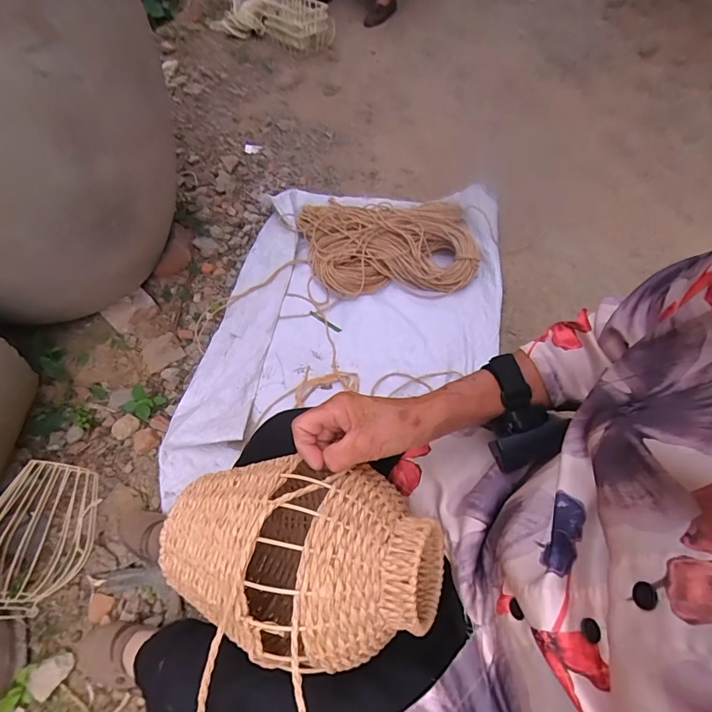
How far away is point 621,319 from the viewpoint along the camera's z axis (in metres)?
0.353

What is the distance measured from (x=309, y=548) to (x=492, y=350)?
83.5 cm

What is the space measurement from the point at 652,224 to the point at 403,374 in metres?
0.896

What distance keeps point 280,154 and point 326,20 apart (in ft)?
4.041

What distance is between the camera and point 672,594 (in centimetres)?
19.5

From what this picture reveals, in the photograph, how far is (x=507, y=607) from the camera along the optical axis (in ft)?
0.955

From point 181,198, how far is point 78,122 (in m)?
0.717

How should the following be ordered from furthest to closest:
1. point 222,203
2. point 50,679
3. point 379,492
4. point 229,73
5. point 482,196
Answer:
point 229,73 > point 222,203 > point 482,196 > point 50,679 > point 379,492

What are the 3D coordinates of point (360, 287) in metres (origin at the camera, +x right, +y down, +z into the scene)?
(0.011, -0.187, 1.150)

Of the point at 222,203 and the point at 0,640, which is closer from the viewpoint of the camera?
the point at 0,640

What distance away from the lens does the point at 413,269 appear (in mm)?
1161

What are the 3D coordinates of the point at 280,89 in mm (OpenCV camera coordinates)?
(-357, -1258, 2002)

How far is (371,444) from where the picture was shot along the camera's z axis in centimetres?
35.3

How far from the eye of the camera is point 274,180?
5.020ft

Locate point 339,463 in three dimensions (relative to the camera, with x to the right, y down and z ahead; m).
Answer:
(-0.014, 0.091, 0.359)

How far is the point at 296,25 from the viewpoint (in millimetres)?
2284

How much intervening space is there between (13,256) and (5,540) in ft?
1.824

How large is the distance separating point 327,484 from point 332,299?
2.841 feet

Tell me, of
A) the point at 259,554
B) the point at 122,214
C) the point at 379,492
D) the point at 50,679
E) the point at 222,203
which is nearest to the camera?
the point at 379,492

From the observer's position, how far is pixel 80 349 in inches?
43.87

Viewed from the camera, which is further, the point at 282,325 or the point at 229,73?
the point at 229,73

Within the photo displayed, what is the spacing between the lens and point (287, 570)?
18.91 inches

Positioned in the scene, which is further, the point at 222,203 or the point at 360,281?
the point at 222,203
